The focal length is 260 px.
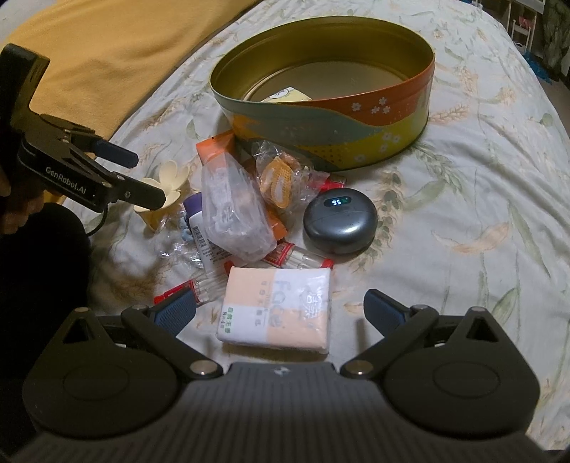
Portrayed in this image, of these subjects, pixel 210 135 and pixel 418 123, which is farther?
pixel 210 135

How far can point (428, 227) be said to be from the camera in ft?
0.621

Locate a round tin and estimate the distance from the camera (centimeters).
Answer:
[424, 114], 23.1 centimeters

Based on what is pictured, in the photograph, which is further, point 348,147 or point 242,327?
point 348,147

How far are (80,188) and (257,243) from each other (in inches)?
5.15

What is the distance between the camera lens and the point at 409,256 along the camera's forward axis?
18.4cm

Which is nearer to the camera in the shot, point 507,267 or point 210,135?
point 507,267

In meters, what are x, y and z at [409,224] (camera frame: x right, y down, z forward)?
(0.104, -0.001, 0.198)

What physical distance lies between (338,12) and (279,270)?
2.130ft

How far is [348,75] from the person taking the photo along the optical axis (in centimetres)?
33.0

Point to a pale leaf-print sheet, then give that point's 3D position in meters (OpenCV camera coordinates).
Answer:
(481, 214), at (0.175, -0.010, 0.185)

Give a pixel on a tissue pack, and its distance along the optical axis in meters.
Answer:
[278,310], 0.156 meters

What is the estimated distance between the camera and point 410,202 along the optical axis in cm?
21.0

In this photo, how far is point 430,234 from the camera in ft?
0.610

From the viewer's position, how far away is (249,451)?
33 millimetres

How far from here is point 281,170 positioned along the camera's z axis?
0.203 metres

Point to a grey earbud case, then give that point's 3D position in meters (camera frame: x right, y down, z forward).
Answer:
(340, 224), at (0.044, -0.001, 0.196)

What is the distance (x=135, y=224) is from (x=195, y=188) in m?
0.082

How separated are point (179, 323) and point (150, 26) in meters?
0.599

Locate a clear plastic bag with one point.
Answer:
(232, 210)

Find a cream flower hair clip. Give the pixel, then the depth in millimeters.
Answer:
(170, 178), 261 millimeters

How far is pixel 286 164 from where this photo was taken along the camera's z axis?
0.206m

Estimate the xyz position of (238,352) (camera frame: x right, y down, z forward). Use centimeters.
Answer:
(-3.4, 9.9, 19.0)
